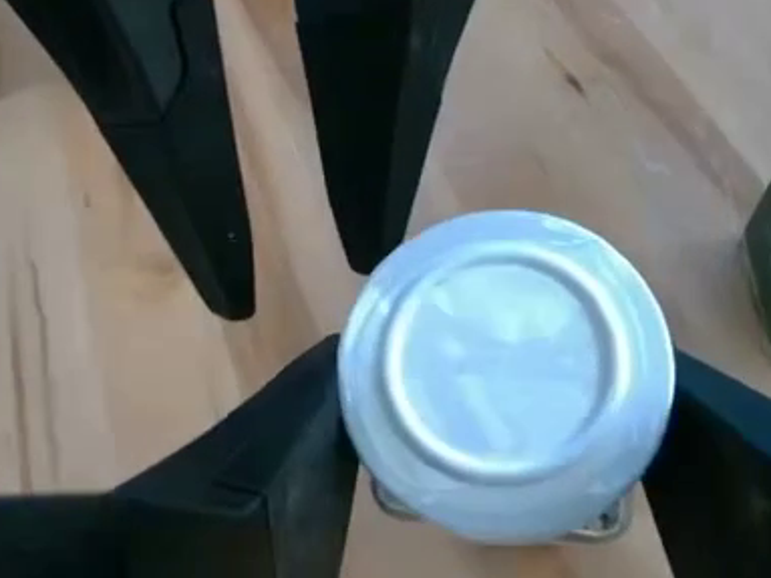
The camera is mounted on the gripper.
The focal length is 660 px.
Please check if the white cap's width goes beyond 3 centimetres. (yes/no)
yes
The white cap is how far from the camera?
around 8.3 centimetres
